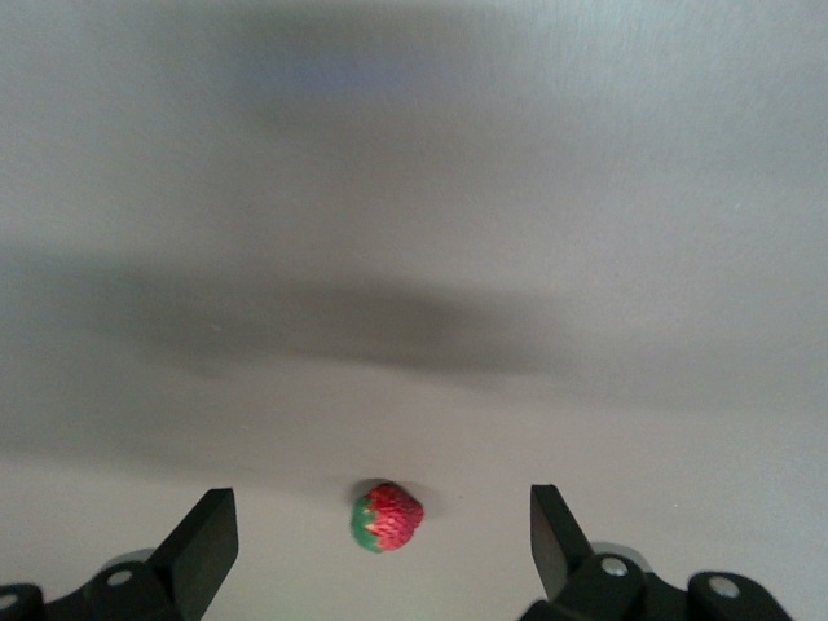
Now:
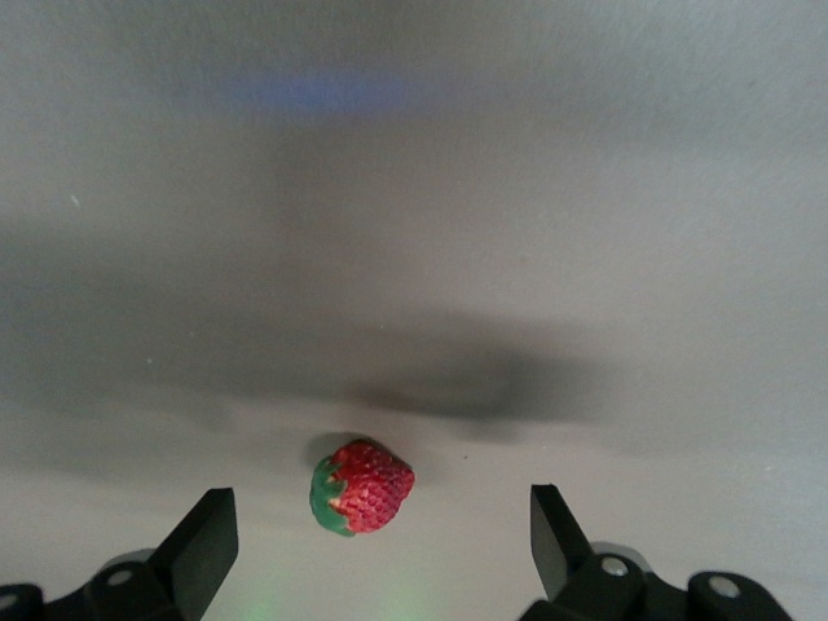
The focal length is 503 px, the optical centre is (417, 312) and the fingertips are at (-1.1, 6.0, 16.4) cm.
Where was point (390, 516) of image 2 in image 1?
[408, 538]
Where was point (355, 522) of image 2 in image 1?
[383, 541]
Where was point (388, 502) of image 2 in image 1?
[407, 528]
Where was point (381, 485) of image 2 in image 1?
[401, 515]
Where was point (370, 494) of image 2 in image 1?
[395, 521]
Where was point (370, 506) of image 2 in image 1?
[394, 530]
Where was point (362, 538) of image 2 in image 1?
[389, 554]
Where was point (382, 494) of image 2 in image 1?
[403, 522]
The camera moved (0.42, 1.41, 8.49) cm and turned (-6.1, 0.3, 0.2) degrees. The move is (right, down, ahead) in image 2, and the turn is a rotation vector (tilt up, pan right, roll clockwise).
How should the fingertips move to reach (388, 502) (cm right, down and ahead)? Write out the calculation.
Same point in image 1: (407, 528)
Lens distortion: small
With the camera's turn undone = (407, 528) rotated by (6.1, -0.3, -0.2) degrees = (405, 467)
Parallax in y = 467 - 502 = -35 px
Pixels from centre = 467 - 312 = 155 px
Depth = (focal length * move down - pixels from centre * move ahead) / parallax = (503 * 1.41 - 155 * 8.49) / (-35) = (709.23 - 1315.95) / (-35) = -606.72 / (-35) = 17.3 cm
Right of the camera = (x - centre x) * depth / focal length = (388 - 417) * 17.3 / 503 = -1.0 cm
Down from the camera = (y - centre y) * depth / focal length = (502 - 312) * 17.3 / 503 = 6.5 cm
Offset = (right, down, depth) - fingertips = (-1.0, 6.5, 17.3) - (-1.1, 6.0, 16.4) = (0.1, 0.5, 0.9) cm
Between the fingers? maybe
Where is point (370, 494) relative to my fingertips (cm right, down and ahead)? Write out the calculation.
Same point in image 1: (395, 521)
Lens distortion: small
With the camera's turn undone = (395, 521) rotated by (6.1, -0.3, -0.2) degrees = (394, 461)
Parallax in y = 461 - 494 = -33 px
Pixels from centre = 461 - 312 = 149 px
Depth = (focal length * move down - pixels from centre * move ahead) / parallax = (503 * 1.41 - 149 * 8.49) / (-33) = (709.23 - 1265.01) / (-33) = -555.78 / (-33) = 16.8 cm
Right of the camera = (x - centre x) * depth / focal length = (370 - 417) * 16.8 / 503 = -1.6 cm
Down from the camera = (y - centre y) * depth / focal length = (494 - 312) * 16.8 / 503 = 6.1 cm
Offset = (right, down, depth) - fingertips = (-1.6, 6.1, 16.8) - (-1.1, 6.0, 16.4) = (-0.5, 0.1, 0.4) cm
Between the fingers? maybe
